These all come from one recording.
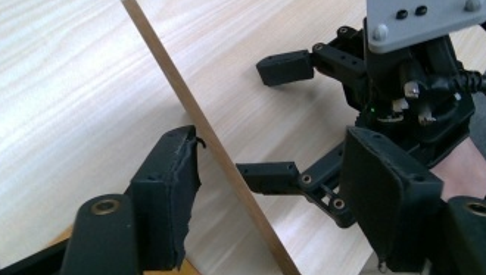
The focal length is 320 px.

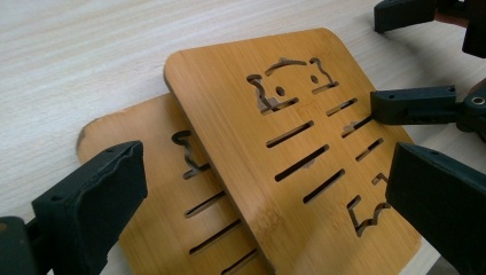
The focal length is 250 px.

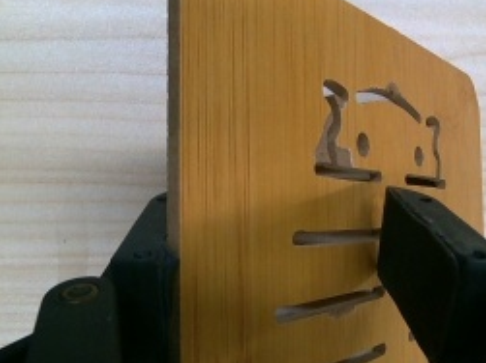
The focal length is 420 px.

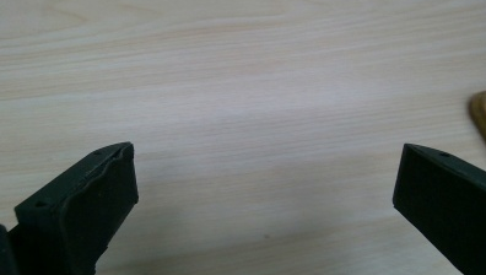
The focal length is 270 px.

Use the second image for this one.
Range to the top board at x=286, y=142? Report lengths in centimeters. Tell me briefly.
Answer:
The top board at x=286, y=142 is at a depth of 12.4cm.
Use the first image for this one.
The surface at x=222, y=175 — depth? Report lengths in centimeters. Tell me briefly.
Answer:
The surface at x=222, y=175 is at a depth of 22.6cm.
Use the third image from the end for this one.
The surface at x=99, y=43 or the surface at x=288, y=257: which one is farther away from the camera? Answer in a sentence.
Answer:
Between the surface at x=288, y=257 and the surface at x=99, y=43, the one that lies farther from the camera is the surface at x=99, y=43.
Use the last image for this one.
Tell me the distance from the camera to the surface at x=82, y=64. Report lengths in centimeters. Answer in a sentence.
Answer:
Along the camera's viewing axis, the surface at x=82, y=64 is 13.6cm out.
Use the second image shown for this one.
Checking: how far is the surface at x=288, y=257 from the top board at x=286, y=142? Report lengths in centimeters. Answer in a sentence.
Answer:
Going straight from the surface at x=288, y=257 to the top board at x=286, y=142 covers 5.2cm.
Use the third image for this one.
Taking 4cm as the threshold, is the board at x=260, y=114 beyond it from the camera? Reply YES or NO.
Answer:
YES
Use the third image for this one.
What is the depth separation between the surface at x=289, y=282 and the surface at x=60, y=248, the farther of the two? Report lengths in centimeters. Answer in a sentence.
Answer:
The depth gap between the surface at x=289, y=282 and the farther surface at x=60, y=248 is 6.0cm.
